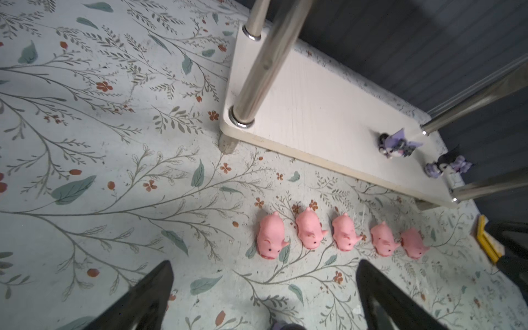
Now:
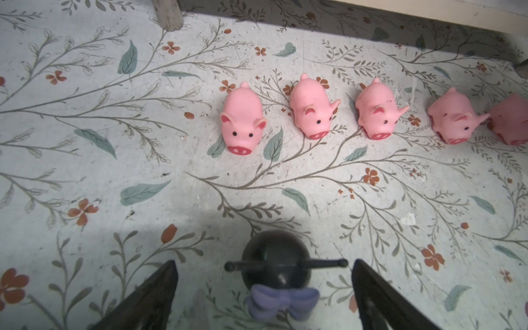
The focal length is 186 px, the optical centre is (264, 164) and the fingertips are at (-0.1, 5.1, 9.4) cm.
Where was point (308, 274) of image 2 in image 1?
out of view
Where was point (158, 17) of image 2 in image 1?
[218, 142]
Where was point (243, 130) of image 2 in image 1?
[275, 248]
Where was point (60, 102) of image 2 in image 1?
[152, 207]
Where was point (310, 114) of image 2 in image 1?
[310, 237]
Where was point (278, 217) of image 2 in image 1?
[285, 306]
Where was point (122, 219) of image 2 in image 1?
[191, 306]
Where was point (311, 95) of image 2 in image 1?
[312, 224]
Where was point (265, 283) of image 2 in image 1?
out of view
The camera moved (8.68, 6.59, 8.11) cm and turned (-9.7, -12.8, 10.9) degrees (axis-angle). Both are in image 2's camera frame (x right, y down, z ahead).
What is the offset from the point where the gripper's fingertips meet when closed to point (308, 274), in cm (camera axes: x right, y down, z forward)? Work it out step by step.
In image 1: out of view, so can't triangulate
Estimated depth ≈ 8.9 cm
Right of the camera ≈ 2.1 cm
Down from the camera ≈ 4.9 cm
From the fingertips = (right, down, depth) − fingertips = (2.1, 4.9, 8.9) − (-0.1, 5.1, 9.4) = (2.2, -0.2, -0.5) cm
Would the fingertips close on that exact spot? maybe
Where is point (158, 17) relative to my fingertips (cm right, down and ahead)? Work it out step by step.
In image 1: (218, 142)
Lens distortion: small
With the camera's turn undone = (218, 142) rotated by (9.7, 12.8, -10.9) degrees = (253, 116)
Disparity in y = 116 − 17 = 99 px
Pixels from centre = 116 − 164 = -48 px
Depth = (focal length × move down − pixels from centre × move ahead) / disparity = (186 × 6.59 − (-48) × 8.11) / 99 = (1225.74 − (-389.28)) / 99 = 1615.02 / 99 = 16.3 cm
Right of the camera ≈ -9.3 cm
Down from the camera ≈ -12.1 cm
From the fingertips = (right, down, depth) − fingertips = (-9.3, -12.1, 16.3) − (-0.1, 5.1, 9.4) = (-9.2, -17.2, 6.9) cm
Would the fingertips close on that exact spot? no
